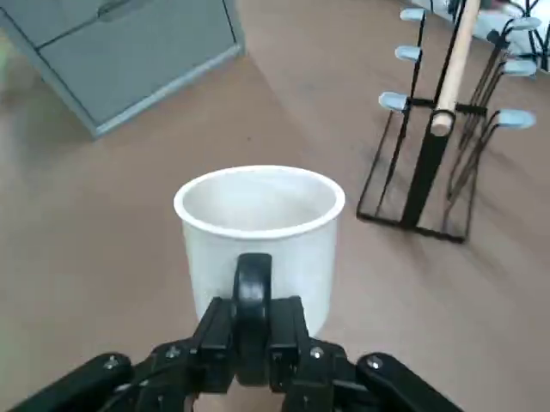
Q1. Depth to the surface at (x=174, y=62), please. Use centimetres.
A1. Roughly 61.8 centimetres.

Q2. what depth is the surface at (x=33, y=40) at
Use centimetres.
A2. Roughly 46.6 centimetres.

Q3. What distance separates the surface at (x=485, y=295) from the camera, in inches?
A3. Roughly 13.9 inches.

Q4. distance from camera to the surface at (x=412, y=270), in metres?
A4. Roughly 0.380 metres.

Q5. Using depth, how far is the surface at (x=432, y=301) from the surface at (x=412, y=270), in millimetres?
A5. Roughly 40 millimetres.

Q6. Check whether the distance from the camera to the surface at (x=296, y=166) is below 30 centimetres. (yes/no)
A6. No.

